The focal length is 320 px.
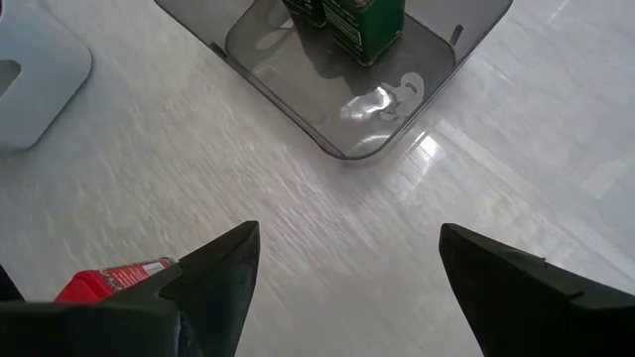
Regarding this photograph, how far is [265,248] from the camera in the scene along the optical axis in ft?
0.85

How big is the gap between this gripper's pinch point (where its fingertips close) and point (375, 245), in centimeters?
14.1

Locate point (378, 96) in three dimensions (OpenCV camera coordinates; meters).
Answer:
(0.048, -0.066, 0.255)

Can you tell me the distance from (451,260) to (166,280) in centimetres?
7.9

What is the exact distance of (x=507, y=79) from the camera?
237 millimetres

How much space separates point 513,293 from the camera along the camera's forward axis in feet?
0.23

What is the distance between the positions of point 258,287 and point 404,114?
7.06 inches

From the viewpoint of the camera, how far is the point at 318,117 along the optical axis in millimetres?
264

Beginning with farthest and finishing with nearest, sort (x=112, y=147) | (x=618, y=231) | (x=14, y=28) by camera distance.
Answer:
(x=112, y=147) > (x=14, y=28) > (x=618, y=231)

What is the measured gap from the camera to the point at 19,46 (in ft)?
0.82

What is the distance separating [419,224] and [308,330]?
0.385ft

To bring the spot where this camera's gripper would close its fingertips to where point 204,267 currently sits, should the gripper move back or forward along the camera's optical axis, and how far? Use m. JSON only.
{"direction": "back", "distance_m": 0.038}

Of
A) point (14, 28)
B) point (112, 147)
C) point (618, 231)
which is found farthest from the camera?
point (112, 147)

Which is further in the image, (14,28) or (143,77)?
(143,77)

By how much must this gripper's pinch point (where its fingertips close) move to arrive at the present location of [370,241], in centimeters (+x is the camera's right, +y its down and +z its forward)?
(2.9, 2.8, 13.4)

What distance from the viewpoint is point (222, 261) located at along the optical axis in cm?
7.6

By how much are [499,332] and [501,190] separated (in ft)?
0.58

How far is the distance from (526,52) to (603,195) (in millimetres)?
115

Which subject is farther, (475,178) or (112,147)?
(112,147)

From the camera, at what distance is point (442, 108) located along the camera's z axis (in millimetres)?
245

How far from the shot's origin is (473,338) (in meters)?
0.22

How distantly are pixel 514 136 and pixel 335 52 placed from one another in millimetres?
153

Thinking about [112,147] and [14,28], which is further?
[112,147]

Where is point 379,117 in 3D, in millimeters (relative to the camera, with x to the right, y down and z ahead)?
(48, -49, 252)

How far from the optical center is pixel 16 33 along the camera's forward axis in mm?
243

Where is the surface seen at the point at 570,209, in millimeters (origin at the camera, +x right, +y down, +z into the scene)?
(172, 20, 217)

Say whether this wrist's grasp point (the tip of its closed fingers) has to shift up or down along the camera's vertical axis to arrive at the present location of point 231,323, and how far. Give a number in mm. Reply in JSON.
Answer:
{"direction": "down", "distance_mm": 19}
